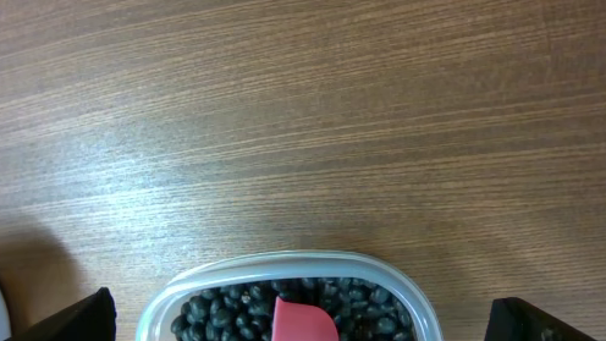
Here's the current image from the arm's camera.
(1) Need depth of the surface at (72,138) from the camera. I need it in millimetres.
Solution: 321
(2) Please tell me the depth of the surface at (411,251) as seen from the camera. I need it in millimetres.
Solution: 249
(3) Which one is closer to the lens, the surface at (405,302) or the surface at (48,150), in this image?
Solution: surface at (405,302)
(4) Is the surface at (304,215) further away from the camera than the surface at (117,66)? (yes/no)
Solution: No
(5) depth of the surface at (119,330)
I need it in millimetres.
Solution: 304
